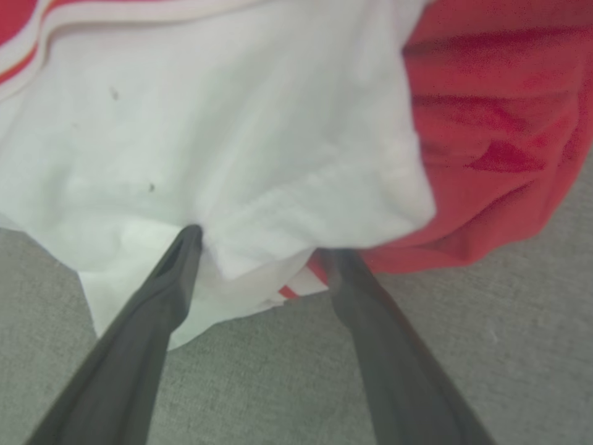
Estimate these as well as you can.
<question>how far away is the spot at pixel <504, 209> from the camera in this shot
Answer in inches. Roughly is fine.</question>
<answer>about 4 inches</answer>
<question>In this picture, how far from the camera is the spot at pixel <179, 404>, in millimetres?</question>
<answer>about 126 millimetres</answer>
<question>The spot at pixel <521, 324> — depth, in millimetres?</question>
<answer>about 119 millimetres</answer>
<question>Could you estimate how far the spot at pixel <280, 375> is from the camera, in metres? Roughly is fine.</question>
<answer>about 0.12 metres</answer>
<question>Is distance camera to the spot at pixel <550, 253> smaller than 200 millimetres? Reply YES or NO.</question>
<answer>YES</answer>
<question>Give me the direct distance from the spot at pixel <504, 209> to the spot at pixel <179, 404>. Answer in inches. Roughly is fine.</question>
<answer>about 6 inches</answer>
